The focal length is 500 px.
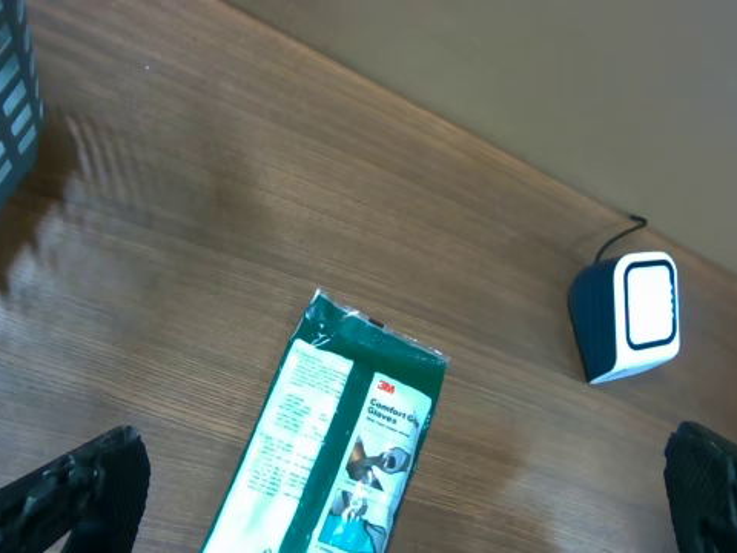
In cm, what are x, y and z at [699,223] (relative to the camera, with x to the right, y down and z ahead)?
(40.4, -6.5, 57.5)

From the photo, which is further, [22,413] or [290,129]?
[290,129]

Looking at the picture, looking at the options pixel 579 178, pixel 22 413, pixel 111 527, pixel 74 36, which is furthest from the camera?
pixel 579 178

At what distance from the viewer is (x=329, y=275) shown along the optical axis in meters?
0.450

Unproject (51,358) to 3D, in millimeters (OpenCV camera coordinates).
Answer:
(-220, 57, 363)

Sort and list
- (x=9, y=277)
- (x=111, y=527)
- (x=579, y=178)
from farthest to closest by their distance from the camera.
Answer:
(x=579, y=178)
(x=9, y=277)
(x=111, y=527)

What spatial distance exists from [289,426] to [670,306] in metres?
0.378

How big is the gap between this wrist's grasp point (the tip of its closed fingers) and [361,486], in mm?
319

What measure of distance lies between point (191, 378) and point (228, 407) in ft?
0.116

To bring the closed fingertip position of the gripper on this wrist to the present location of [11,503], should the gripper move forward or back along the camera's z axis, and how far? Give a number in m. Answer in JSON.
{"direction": "back", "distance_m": 0.031}

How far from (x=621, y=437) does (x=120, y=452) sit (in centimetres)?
52.9

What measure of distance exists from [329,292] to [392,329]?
6.6 centimetres

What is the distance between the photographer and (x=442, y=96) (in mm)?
532

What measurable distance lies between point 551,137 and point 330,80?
0.807 feet

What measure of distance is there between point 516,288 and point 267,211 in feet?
0.855

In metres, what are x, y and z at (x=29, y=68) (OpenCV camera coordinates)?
(-0.205, -0.126, 0.317)

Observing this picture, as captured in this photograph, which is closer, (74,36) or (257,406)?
(257,406)

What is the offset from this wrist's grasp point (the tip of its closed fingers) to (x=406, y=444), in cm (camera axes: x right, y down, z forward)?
(2.5, 10.4, 31.3)

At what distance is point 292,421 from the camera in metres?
0.390

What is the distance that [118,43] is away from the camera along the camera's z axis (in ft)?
1.513

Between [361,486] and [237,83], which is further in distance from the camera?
[237,83]

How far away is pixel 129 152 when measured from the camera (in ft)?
1.412

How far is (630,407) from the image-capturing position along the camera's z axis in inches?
20.02

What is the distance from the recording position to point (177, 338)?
1.289 feet

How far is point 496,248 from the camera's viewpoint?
20.48 inches

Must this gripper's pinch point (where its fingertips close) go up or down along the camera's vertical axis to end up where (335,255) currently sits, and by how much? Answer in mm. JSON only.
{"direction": "up", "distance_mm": 53}

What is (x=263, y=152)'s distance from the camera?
470 millimetres
